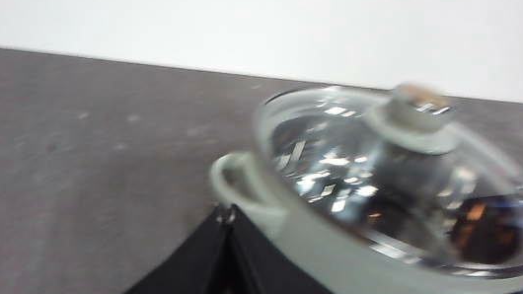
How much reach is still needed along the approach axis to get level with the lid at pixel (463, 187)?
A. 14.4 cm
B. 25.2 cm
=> B.
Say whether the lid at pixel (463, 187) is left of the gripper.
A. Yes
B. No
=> B.
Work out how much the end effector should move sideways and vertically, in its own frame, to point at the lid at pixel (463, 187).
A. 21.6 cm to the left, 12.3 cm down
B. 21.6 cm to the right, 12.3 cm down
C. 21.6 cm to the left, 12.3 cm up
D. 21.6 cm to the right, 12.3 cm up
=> B.
